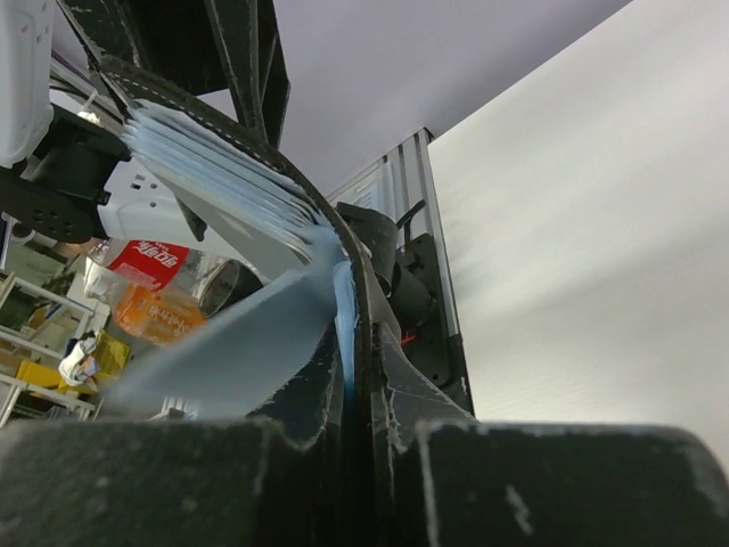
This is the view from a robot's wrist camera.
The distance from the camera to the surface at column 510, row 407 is 16.2 in.
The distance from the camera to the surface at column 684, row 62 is 18.2 in.
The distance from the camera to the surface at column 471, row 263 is 20.6 in.
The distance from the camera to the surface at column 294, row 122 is 28.5 in.
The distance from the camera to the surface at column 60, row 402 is 131.3 in.
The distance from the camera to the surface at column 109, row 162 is 16.6 in.
